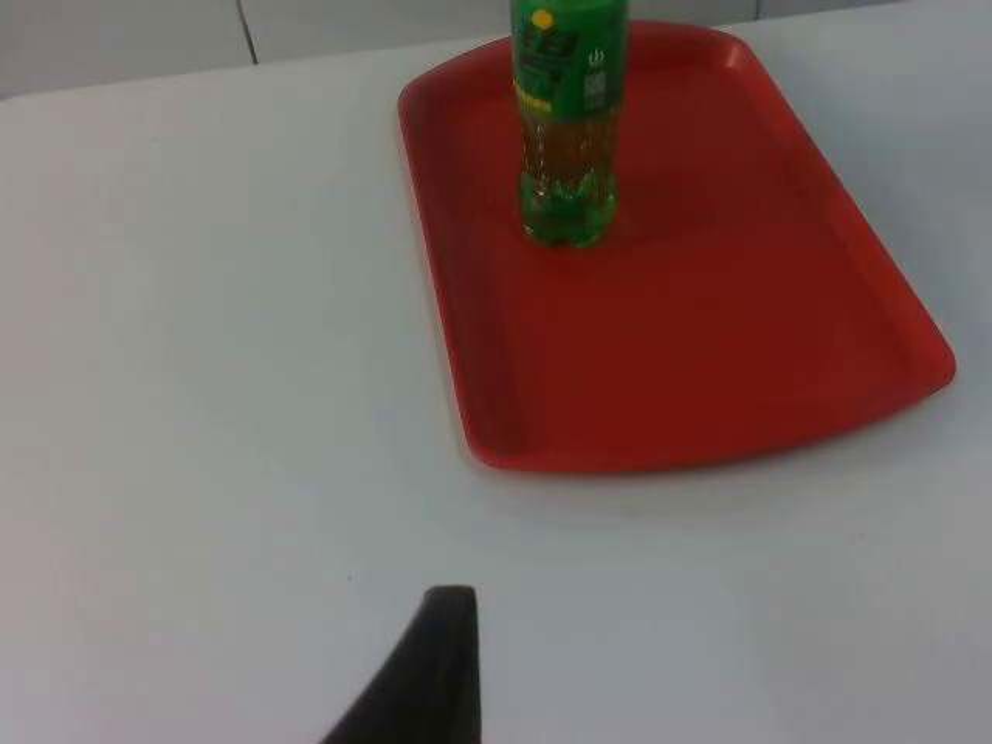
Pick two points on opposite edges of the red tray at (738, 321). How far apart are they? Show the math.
True size ~ 25.6 cm
Opposite edges: (436, 287), (852, 201)
Size in the image = sqrt((852 - 436)**2 + (287 - 201)**2) = 425 px
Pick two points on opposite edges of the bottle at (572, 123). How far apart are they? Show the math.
True size ~ 5.1 cm
Opposite edges: (521, 123), (616, 123)
Size in the image = 616 - 521 = 95 px
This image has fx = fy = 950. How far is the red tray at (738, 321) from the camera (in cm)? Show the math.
Depth = focal length * true size / size in the image = 950 * 25.6 / 425 = 57.2 cm
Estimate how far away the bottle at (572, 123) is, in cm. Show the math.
Depth = focal length * true size / size in the image = 950 * 5.1 / 95 = 51.0 cm
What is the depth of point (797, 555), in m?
0.439
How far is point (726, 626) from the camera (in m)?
0.419
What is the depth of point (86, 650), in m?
0.425
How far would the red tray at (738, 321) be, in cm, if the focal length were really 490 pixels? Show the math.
Depth = focal length * true size / size in the image = 490 * 25.6 / 425 = 29.5 cm
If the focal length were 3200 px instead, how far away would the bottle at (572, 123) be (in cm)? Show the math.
Depth = focal length * true size / size in the image = 3200 * 5.1 / 95 = 171.8 cm
